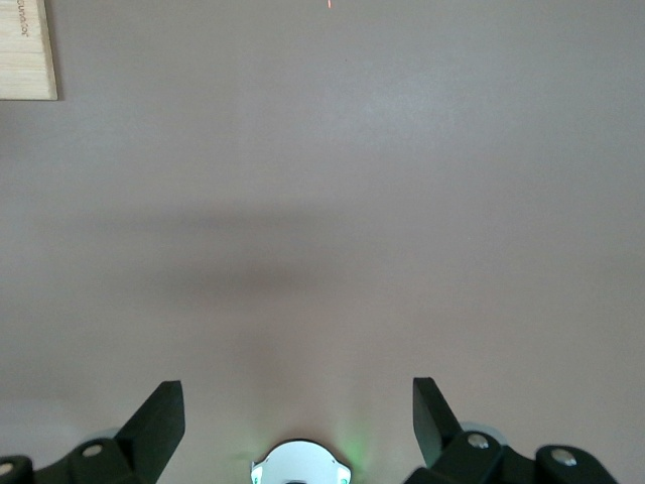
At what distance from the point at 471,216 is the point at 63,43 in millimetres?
671

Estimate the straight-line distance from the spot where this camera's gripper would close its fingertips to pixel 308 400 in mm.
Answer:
585

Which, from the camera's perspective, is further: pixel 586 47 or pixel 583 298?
pixel 583 298

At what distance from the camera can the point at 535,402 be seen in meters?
0.692

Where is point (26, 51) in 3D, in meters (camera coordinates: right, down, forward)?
(-0.437, -0.280, 0.566)

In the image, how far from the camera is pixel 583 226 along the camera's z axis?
0.617 m

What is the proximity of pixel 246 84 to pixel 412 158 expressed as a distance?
275 mm

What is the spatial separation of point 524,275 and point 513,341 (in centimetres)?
11.8

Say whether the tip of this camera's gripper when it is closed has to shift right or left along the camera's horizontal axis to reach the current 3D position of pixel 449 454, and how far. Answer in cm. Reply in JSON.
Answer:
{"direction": "right", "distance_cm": 4.3}

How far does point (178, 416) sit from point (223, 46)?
56.0cm

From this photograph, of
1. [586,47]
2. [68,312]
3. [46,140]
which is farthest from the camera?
[68,312]

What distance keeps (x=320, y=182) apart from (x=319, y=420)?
43.4 centimetres

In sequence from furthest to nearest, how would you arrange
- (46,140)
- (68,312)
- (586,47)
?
(68,312) → (46,140) → (586,47)

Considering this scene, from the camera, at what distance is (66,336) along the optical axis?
0.685 meters

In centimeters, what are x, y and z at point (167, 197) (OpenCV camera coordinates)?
(-25.2, -7.4, 62.4)

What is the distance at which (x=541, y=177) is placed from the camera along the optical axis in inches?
23.66

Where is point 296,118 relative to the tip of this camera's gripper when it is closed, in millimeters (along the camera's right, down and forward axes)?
(-32, -249, 427)

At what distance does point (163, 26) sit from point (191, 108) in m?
0.119

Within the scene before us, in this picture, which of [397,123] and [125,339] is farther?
[125,339]

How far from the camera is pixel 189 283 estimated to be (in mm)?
657

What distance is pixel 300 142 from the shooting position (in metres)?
0.599

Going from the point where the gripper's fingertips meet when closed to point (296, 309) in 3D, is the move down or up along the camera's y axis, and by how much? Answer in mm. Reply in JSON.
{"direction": "down", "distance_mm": 51}

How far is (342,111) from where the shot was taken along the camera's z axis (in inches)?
23.07

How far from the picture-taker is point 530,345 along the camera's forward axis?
66.6 cm

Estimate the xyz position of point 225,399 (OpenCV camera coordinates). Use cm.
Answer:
(-18.2, 28.5, 70.8)

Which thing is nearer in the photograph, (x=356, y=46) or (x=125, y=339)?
(x=356, y=46)

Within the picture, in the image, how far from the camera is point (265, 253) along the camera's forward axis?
641mm
